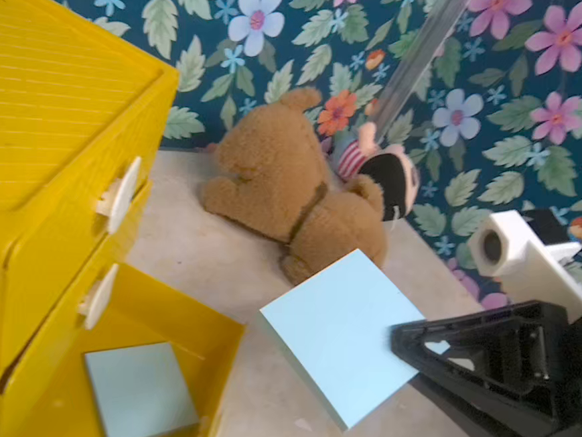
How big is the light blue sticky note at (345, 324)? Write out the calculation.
Physical span ≈ 7.2 cm
Opposite edges: (309, 278), (396, 390)
Span in pixels = √((396 - 309)² + (390 - 278)²) = 142 px
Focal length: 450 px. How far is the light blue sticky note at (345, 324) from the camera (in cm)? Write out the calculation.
Distance from the camera = focal length × physical span / span in pixels = 450 × 7.2 / 142 = 22.8 cm
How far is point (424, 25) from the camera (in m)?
0.786
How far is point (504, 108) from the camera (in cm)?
74.3
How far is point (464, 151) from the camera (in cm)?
80.1
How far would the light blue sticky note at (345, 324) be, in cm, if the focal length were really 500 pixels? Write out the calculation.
Distance from the camera = focal length × physical span / span in pixels = 500 × 7.2 / 142 = 25.4 cm
